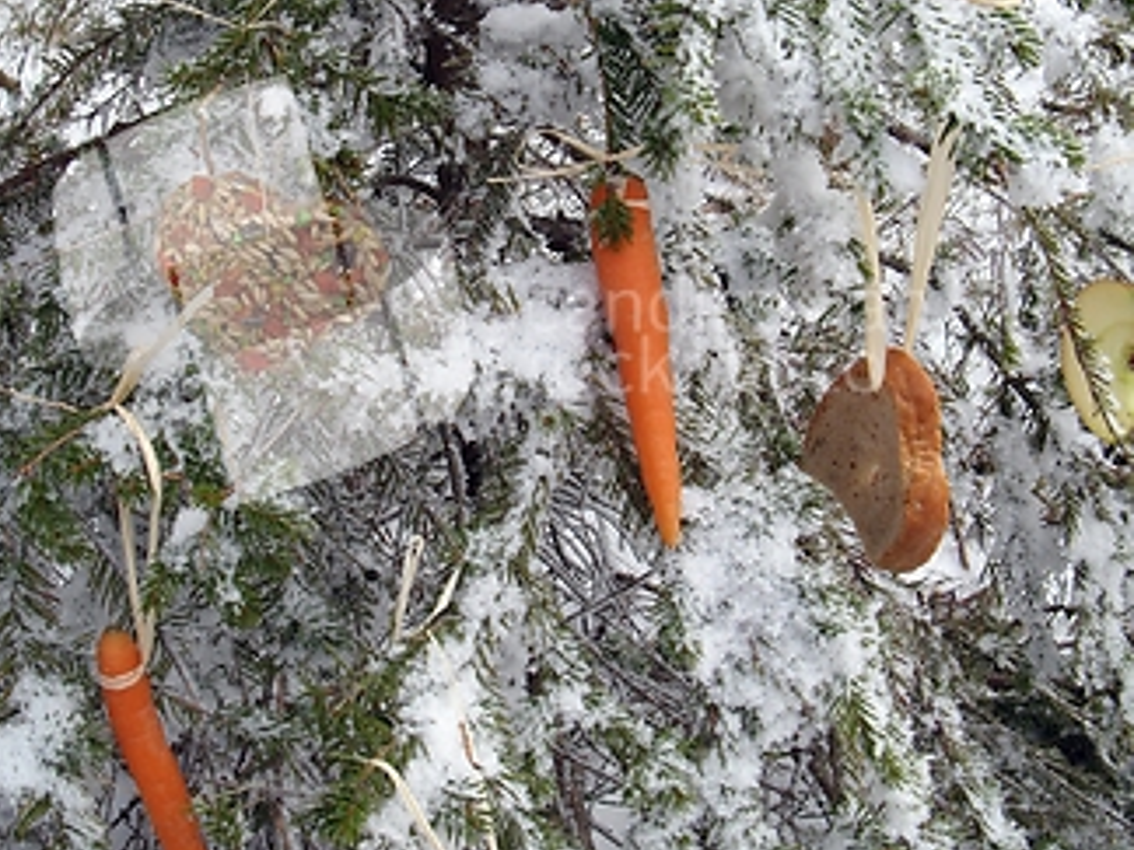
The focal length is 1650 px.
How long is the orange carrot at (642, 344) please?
~16.9 centimetres.
